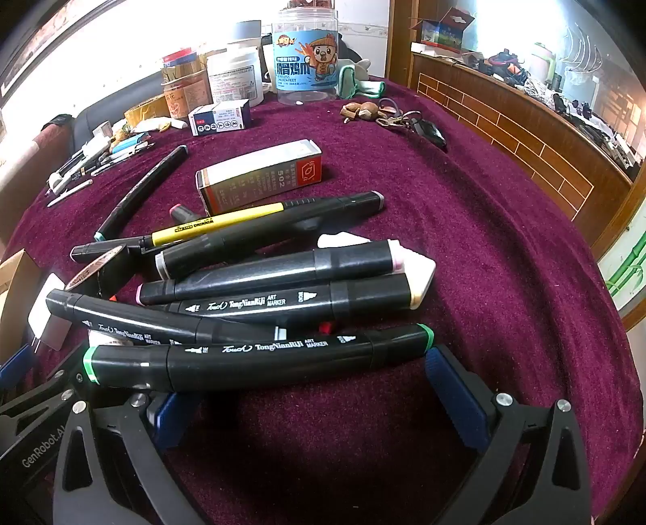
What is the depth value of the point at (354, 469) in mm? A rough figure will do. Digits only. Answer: 81
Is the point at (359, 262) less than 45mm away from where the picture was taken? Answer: no
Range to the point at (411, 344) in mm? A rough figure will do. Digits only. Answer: 97
